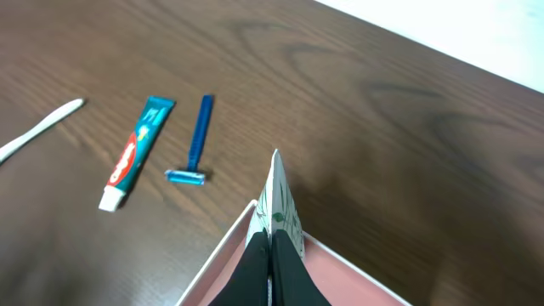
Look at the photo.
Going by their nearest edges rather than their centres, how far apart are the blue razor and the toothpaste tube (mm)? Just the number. 32
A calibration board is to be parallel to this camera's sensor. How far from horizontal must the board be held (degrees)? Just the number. 20
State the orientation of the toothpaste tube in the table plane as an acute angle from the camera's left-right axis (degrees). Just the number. 73
